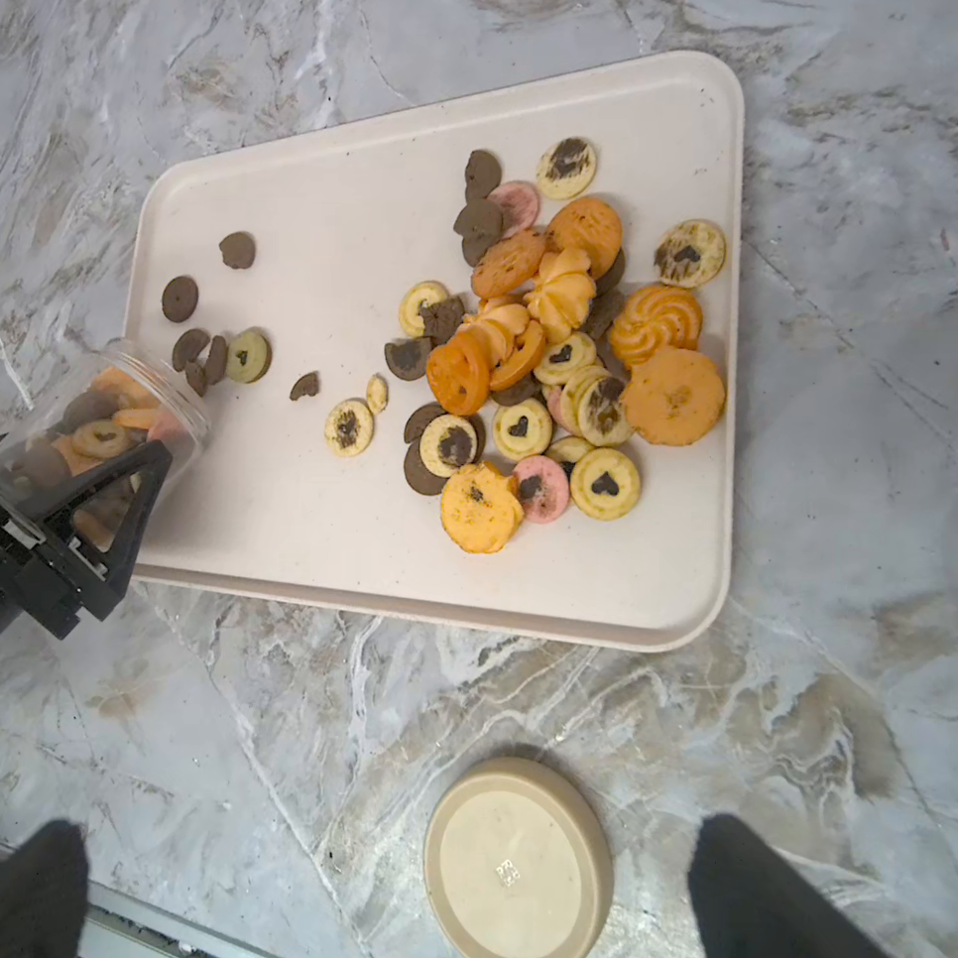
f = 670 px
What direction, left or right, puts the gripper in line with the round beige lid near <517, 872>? right
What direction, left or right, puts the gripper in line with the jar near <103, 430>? left
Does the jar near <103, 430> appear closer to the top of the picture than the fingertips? yep
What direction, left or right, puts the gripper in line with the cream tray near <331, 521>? left
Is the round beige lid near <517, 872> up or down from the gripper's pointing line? down
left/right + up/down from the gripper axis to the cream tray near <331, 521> 3.7 centimetres left and 10.3 centimetres down
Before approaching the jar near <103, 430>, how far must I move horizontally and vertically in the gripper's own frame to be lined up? 16.0 centimetres left and 5.5 centimetres down
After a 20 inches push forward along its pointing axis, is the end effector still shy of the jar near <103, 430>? nope
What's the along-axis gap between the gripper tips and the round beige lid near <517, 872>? 12.4 centimetres
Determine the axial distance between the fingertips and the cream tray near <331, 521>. 26.3 centimetres
